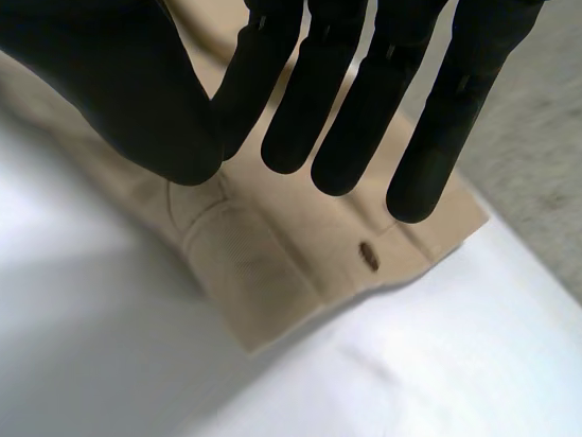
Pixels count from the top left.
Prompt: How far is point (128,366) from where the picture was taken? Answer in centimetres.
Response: 14.2 centimetres

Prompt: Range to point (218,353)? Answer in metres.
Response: 0.167 metres

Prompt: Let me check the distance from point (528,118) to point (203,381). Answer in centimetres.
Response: 61.7 centimetres

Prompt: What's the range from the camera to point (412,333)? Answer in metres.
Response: 0.267 metres

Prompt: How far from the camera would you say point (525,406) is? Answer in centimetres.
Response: 29.4 centimetres

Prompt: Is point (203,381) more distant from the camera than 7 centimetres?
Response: Yes

